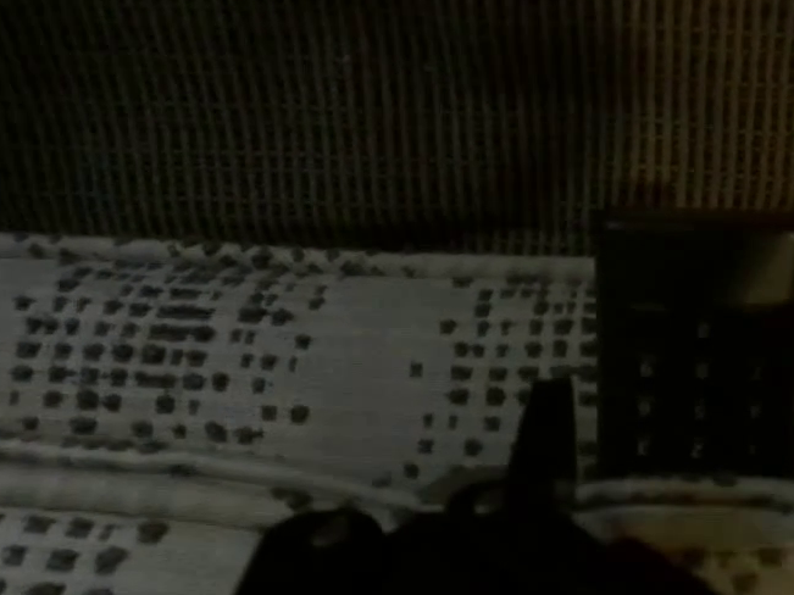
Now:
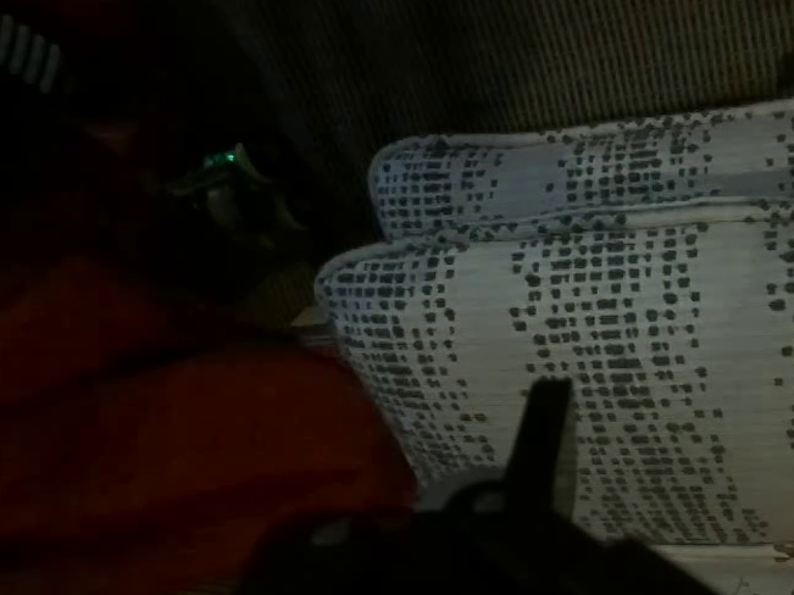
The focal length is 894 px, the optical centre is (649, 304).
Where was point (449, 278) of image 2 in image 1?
out of view
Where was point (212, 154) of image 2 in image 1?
out of view
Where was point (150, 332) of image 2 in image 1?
out of view
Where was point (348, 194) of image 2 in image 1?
out of view
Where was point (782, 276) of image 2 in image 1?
out of view
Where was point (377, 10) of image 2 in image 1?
out of view
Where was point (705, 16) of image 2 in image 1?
[367, 86]
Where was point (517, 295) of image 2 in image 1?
out of view
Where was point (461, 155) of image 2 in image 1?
out of view
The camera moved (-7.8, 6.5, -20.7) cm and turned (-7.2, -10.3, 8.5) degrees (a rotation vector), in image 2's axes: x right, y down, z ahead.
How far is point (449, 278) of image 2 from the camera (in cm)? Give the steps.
Same point in image 1: out of view, so can't triangulate
Depth ≈ 41.5 cm
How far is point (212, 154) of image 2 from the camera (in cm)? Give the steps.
Same point in image 1: out of view, so can't triangulate
Depth ≈ 54.2 cm
